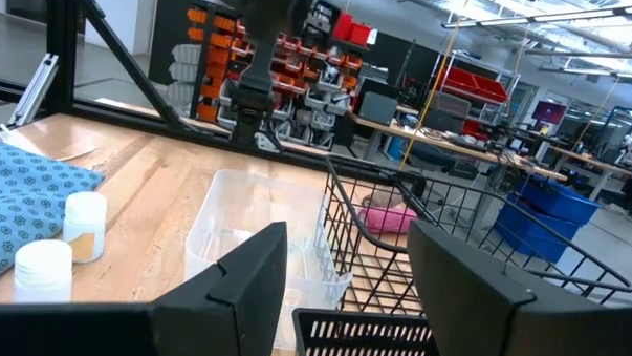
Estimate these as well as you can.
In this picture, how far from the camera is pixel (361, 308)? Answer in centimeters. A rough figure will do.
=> 38 centimeters.
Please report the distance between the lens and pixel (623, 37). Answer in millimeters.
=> 4210 millimeters.
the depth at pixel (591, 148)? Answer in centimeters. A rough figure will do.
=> 440 centimeters.
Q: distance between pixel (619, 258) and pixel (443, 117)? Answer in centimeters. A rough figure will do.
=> 208 centimeters.
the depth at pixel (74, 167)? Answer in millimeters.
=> 410 millimeters.
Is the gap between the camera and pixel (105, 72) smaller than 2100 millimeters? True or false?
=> False.
